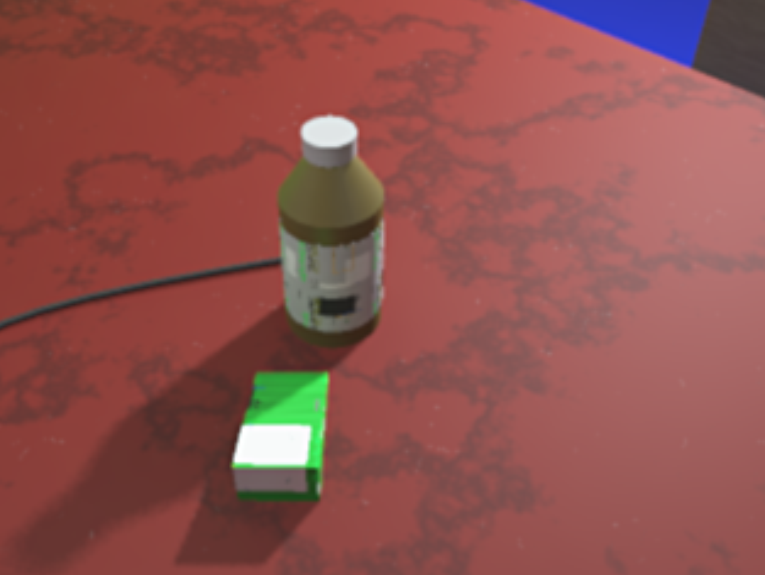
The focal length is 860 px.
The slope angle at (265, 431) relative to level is 19°.
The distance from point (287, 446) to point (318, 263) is 10.4 cm.
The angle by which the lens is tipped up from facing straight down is 46°.
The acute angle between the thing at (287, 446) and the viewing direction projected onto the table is 1°.
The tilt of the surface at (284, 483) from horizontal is 90°.
